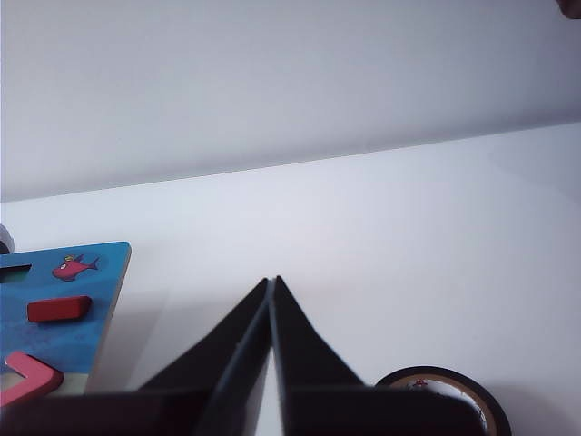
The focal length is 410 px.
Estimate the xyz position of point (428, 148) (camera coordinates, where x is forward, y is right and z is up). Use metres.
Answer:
(0.517, 0.165, 0.086)

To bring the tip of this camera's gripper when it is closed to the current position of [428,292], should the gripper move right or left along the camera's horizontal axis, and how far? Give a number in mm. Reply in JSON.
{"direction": "right", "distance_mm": 100}

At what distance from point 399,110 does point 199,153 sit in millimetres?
282

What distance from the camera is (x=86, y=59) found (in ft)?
1.685

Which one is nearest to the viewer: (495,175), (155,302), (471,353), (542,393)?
(542,393)

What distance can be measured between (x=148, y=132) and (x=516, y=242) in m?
0.463

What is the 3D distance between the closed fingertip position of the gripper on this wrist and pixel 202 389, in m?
0.062

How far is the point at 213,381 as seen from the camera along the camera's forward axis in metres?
0.083

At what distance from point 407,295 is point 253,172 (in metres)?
0.310

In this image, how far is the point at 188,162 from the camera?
1.928ft

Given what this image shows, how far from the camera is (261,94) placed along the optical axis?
1.774 feet

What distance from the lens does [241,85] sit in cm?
53.5

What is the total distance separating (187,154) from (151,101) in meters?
0.084

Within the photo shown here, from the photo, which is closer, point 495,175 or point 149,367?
point 149,367

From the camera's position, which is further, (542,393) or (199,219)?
(199,219)

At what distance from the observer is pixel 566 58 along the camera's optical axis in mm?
524

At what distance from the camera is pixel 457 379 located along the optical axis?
8.04 inches

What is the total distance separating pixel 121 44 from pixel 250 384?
1.691 feet

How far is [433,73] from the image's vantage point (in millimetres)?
532

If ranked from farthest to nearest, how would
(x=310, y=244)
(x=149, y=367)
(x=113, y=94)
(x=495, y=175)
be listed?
(x=113, y=94)
(x=495, y=175)
(x=310, y=244)
(x=149, y=367)

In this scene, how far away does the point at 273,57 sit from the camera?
0.518 meters

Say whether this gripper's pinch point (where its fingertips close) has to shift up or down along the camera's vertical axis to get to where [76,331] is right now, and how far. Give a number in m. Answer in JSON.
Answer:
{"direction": "down", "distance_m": 0.041}

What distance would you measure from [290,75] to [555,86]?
0.347 metres

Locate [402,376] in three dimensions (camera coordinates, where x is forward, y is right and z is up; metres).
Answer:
(0.210, 0.054, -0.080)

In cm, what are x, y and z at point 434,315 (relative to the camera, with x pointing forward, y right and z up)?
(26.9, 8.9, -6.3)

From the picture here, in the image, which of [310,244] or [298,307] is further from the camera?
[310,244]

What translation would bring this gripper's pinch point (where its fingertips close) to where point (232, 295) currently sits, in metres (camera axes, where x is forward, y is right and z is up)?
(0.183, -0.041, -0.036)
